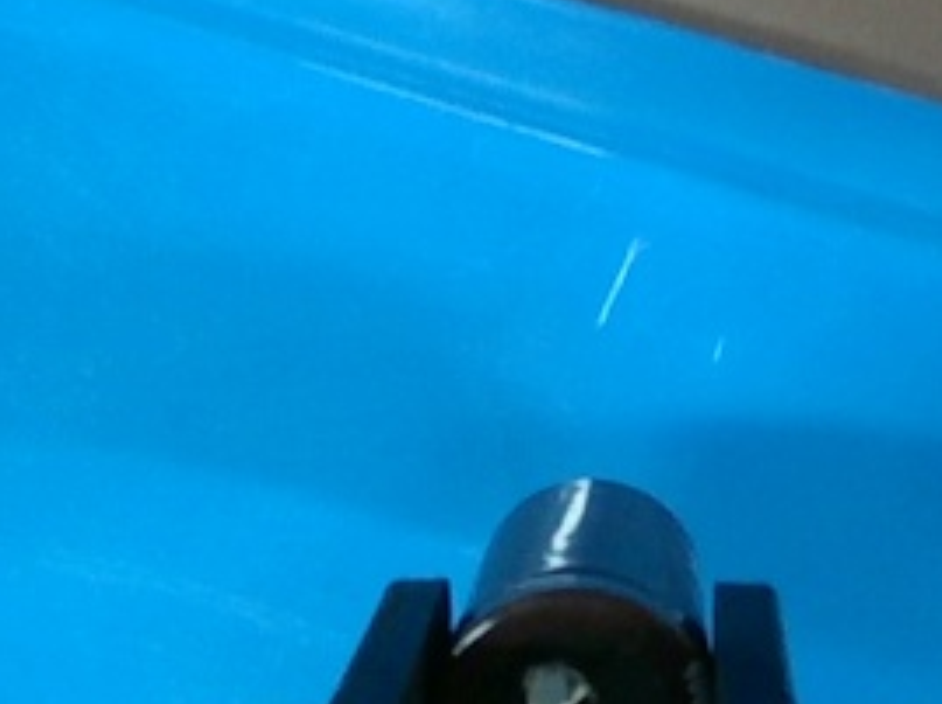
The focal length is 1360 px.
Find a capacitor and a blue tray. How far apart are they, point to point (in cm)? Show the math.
Capacitor: at (576, 681), depth ≈ 13.8 cm
Blue tray: at (78, 267), depth ≈ 22.1 cm
Offset across the image ≈ 9.4 cm
Depth offset = 22.1 - 13.8 = 8.3 cm
Straight-line distance = √(offset across the image² + depth offset²) = √(9.4² + 8.3²) = 12.5 cm
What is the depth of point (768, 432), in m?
0.216
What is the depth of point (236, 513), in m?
0.228
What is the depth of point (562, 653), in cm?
13.9
